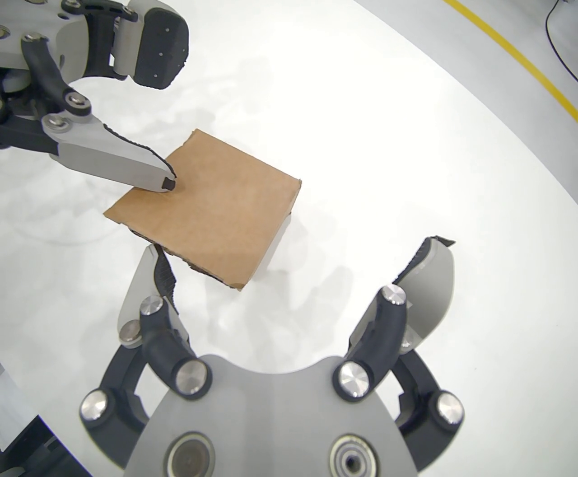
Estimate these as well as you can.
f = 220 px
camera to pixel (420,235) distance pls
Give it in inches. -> It's about 8.6 in away.
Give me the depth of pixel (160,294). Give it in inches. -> It's roughly 3.5 in from the lens.
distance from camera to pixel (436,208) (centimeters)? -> Roughly 22.2 cm.
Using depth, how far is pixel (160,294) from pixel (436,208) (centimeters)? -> Roughly 26.3 cm.
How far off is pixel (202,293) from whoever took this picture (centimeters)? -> It's roughly 21.0 cm from the lens.
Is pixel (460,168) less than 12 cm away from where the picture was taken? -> No.
